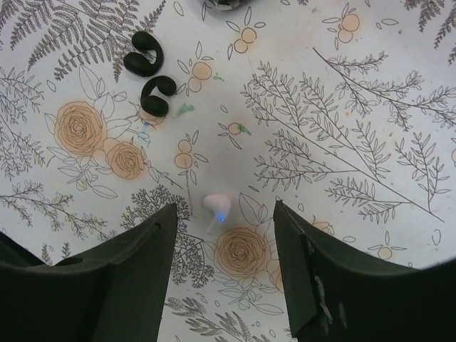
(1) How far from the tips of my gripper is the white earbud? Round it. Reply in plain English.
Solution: The gap from the gripper tips to the white earbud is around 0.05 meters.
